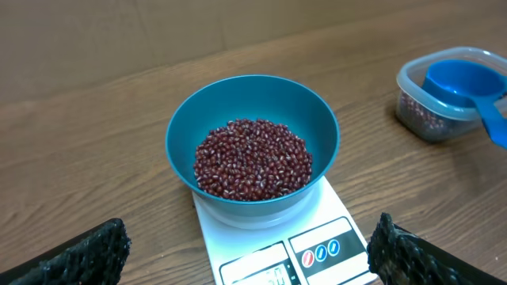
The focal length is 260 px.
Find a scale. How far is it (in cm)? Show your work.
Position in the image: (298, 246)
Opposite edges: (206, 248), (358, 228)
Apparent span = sqrt((358 - 206)^2 + (248 - 228)^2) = 153 px
True span ≈ 15.8 cm
Depth = focal length * true span / apparent span = 260 * 15.8 / 153 = 26.8 cm
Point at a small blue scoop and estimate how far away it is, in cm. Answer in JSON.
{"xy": [463, 83], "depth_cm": 36.7}
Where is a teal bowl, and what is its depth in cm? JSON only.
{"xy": [266, 97], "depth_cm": 31.7}
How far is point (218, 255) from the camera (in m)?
0.253
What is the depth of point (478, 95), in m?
0.347
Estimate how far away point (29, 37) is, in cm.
40.9
